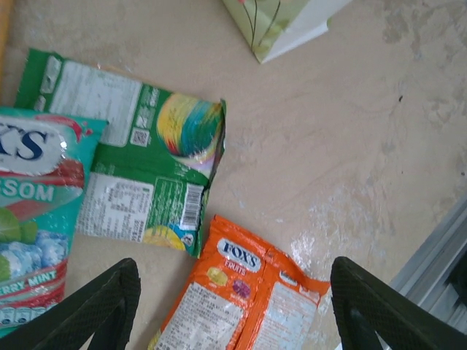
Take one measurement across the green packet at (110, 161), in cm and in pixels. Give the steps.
Real size ≈ 12.4 cm
Edges: (94, 235), (130, 78)
Apparent size = √((130 − 94)² + (235 − 78)²) = 161 px
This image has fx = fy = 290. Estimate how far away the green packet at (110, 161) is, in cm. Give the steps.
Depth = focal length × real size ÷ apparent size = 290 × 12.4 ÷ 161 = 22.3 cm
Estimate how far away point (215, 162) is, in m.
0.238
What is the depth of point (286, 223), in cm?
28.8
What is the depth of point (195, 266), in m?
0.233
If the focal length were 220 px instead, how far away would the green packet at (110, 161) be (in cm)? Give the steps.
Depth = focal length × real size ÷ apparent size = 220 × 12.4 ÷ 161 = 16.9 cm
